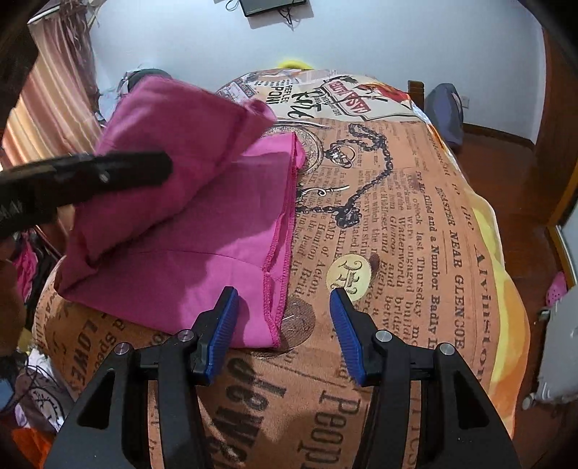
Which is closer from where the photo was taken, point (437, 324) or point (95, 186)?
point (95, 186)

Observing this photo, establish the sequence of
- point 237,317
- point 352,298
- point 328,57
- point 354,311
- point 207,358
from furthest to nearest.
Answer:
point 328,57 → point 352,298 → point 237,317 → point 354,311 → point 207,358

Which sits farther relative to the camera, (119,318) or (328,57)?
(328,57)

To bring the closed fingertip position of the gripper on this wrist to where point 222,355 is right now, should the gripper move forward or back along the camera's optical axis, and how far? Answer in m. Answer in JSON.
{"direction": "back", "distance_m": 0.052}

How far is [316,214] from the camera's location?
0.675ft

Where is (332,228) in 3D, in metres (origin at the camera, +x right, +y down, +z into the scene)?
(0.043, -0.009, 0.192)

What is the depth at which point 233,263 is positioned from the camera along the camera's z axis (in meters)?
0.14

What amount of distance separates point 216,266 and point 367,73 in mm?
1583

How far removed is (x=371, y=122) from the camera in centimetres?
31.3

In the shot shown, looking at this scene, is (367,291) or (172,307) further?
(367,291)

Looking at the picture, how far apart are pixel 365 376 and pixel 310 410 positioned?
0.147 feet

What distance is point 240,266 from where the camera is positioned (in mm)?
138

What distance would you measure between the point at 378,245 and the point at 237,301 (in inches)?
4.50

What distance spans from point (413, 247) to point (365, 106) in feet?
1.20

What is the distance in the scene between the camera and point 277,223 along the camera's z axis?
0.555 feet

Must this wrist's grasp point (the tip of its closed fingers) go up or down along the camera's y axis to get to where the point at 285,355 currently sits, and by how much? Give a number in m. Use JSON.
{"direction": "down", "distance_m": 0.024}

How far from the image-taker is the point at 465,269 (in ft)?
0.45

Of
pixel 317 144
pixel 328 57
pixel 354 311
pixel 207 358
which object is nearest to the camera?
pixel 207 358

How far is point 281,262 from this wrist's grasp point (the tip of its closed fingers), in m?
0.03

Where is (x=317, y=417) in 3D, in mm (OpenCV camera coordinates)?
(17, 86, 81)

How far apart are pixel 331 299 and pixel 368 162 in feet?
0.70

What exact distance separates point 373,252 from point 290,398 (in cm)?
11.8

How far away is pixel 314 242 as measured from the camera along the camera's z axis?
178mm

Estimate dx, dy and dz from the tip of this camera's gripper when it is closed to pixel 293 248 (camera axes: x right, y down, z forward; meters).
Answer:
(0.008, -0.030, 0.042)

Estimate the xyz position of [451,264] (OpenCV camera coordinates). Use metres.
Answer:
(0.137, 0.020, 0.142)

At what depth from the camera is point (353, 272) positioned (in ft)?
0.49

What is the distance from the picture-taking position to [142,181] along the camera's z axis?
91 mm
